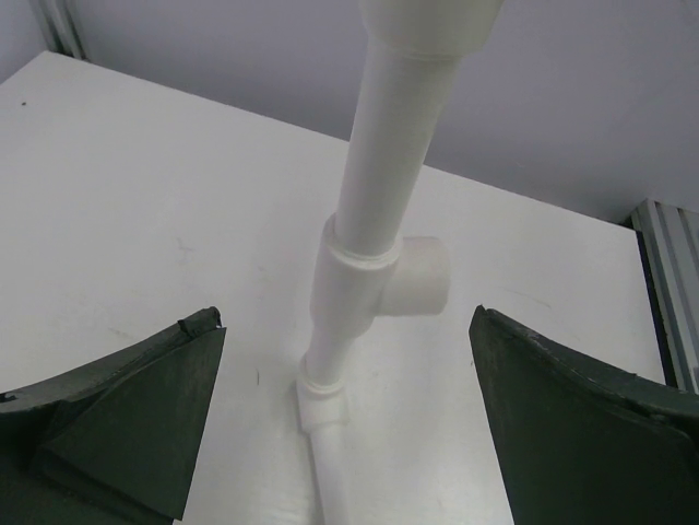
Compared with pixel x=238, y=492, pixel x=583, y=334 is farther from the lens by 11.6cm.
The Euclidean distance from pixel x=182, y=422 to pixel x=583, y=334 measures 38.1cm.
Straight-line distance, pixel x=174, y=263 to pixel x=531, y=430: 32.7cm.
